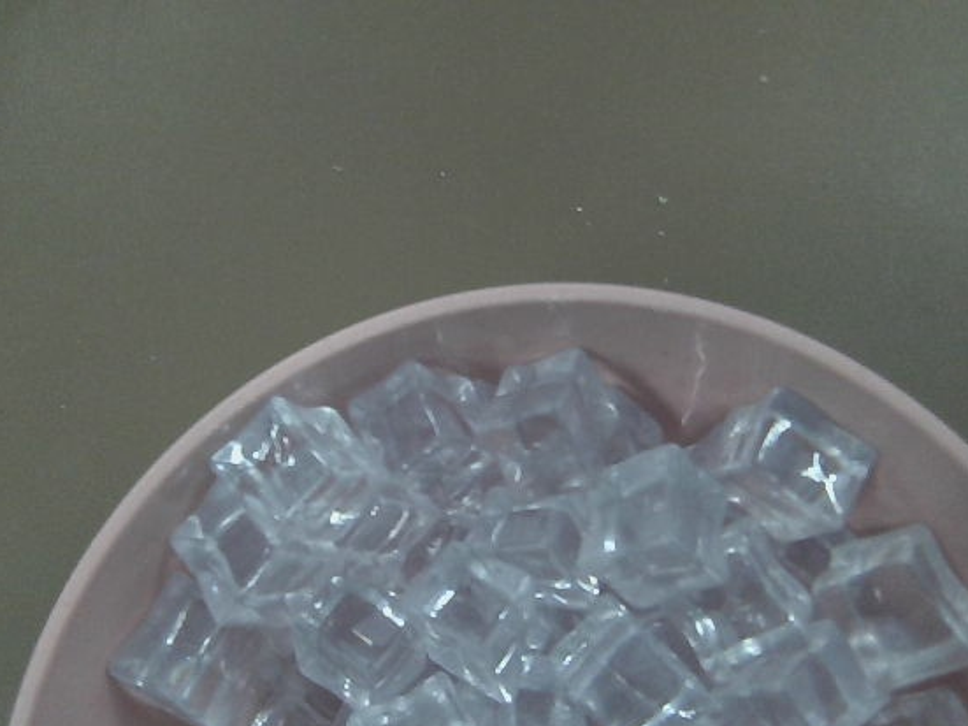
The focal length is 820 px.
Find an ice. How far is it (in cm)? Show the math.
Location: (893, 593)
Opposite edges: (852, 541), (943, 673)
Apparent size = sqrt((943 - 852)**2 + (673 - 541)**2) = 160 px
True size ~ 3.1 cm
Distance from the camera = focal length * true size / apparent size = 820 * 3.1 / 160 = 15.9 cm
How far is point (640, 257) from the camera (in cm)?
24.8
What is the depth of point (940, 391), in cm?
24.3
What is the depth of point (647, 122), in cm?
25.2
